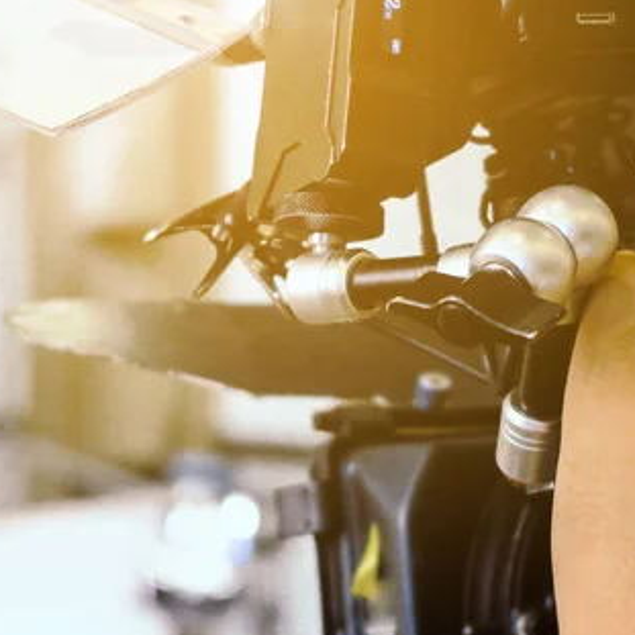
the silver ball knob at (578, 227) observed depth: 31.5 centimeters.
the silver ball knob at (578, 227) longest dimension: 2.1 centimeters.
